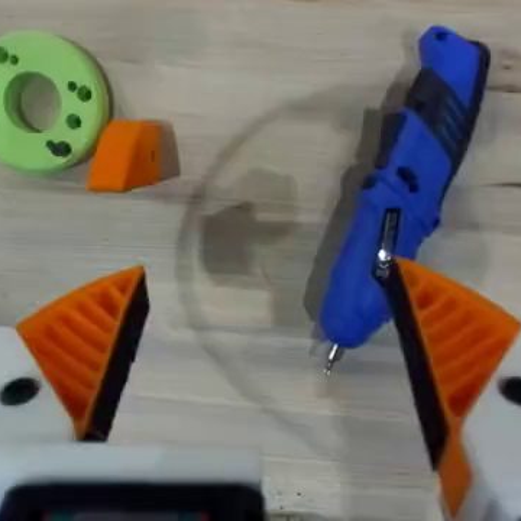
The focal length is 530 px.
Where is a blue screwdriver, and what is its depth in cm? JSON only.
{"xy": [400, 203], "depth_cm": 32.1}
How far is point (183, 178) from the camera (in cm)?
36.7
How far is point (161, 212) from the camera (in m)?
0.372
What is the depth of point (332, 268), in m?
0.375
